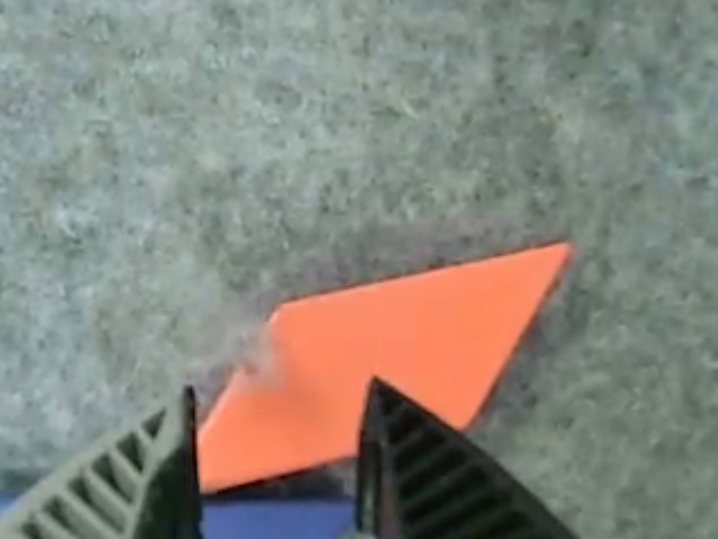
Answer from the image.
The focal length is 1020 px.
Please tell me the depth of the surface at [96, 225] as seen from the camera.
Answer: 16.1 cm
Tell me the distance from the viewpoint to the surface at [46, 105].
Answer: 16.1 cm
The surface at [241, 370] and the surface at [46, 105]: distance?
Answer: 5.3 cm
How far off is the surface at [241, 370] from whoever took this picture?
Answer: 15.5 cm
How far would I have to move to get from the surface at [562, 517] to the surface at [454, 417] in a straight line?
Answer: 2.9 cm
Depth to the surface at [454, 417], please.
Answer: 16.1 cm
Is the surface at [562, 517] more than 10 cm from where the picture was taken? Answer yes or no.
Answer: yes
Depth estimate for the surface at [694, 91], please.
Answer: 17.9 cm
